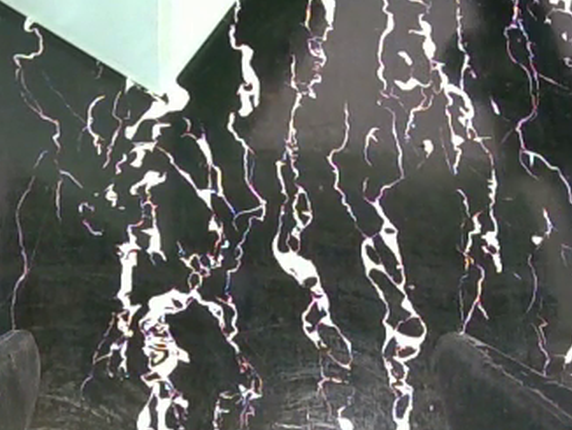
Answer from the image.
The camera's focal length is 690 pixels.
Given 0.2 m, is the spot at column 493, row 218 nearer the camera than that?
no
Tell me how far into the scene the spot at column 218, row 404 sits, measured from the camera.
37.6 cm
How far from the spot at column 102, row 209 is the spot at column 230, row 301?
9.4 cm
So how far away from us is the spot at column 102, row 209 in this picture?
40.6 cm
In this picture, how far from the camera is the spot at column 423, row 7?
49.6 cm
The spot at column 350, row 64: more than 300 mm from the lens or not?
yes
